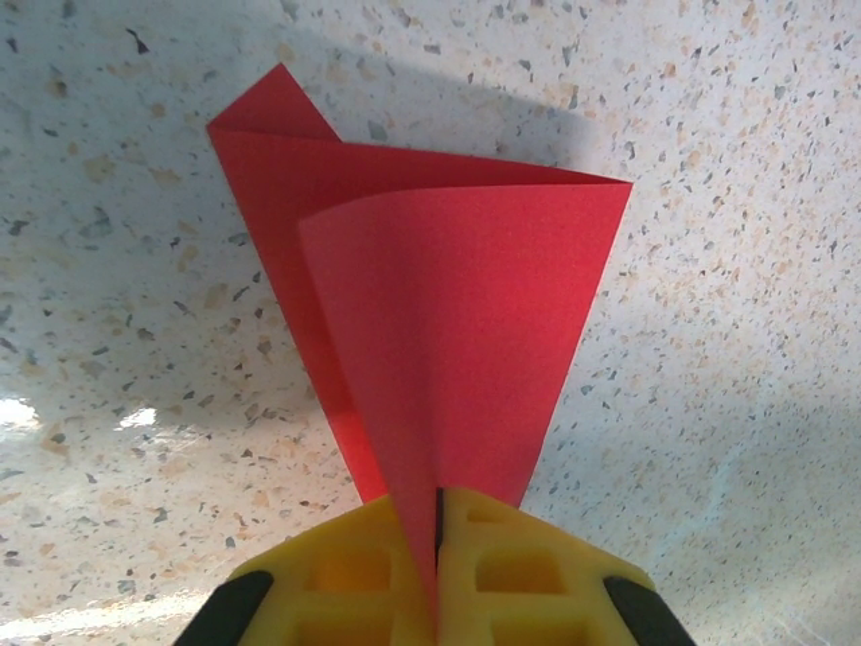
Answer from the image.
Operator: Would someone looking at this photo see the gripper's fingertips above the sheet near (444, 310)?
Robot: No.
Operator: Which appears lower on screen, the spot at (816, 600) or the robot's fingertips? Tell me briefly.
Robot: In the shot, the spot at (816, 600) appears lower than the robot's fingertips.
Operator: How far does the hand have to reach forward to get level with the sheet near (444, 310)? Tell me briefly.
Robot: 3.5 centimetres ahead.
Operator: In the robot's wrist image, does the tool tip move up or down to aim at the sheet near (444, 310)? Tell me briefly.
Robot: Shift up, then it points at the sheet near (444, 310).
